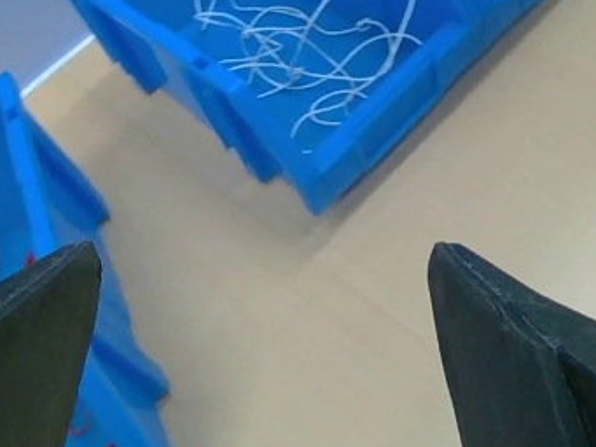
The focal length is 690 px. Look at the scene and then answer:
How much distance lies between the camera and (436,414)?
348 millimetres

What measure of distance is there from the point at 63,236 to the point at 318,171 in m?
0.14

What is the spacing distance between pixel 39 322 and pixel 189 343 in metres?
0.29

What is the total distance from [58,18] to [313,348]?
350 mm

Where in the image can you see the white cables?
(313,41)

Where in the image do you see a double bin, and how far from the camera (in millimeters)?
[303, 163], 363 millimeters

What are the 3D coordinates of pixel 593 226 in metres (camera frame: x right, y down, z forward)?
(0.161, 0.001, 0.375)

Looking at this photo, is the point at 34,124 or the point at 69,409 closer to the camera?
the point at 69,409

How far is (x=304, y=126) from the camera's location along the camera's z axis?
45.3cm

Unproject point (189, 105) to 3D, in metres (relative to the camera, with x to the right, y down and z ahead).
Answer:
(-0.075, -0.082, 0.469)

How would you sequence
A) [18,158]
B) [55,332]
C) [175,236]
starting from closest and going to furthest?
[55,332], [18,158], [175,236]

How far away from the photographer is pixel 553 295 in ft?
1.19

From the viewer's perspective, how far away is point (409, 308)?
14.89 inches

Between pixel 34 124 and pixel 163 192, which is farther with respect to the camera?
pixel 163 192

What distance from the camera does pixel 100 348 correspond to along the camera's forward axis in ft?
1.05

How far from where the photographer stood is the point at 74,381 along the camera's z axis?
0.13 m

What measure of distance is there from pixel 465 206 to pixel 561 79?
0.11 m

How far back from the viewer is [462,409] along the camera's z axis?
127mm

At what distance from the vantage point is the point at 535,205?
389 mm
